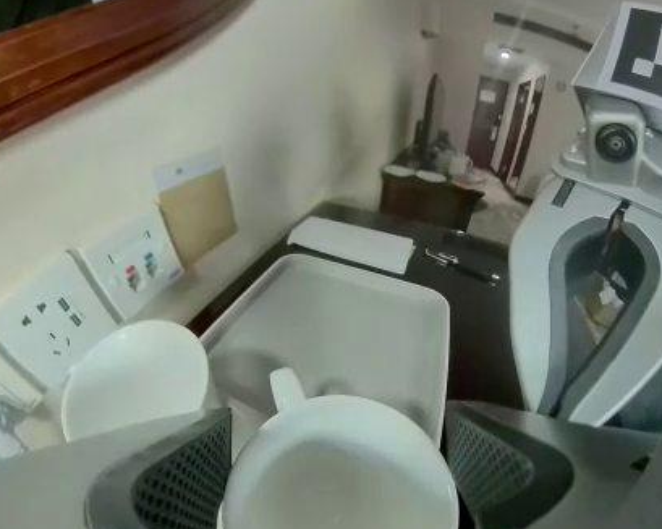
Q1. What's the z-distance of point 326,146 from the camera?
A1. Around 0.543 m

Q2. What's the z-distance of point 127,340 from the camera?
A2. Around 0.113 m

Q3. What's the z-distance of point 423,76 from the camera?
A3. Around 1.762 m

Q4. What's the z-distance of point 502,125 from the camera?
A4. Around 3.122 m

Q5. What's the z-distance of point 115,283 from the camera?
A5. Around 0.187 m

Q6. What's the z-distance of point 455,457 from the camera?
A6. Around 0.066 m

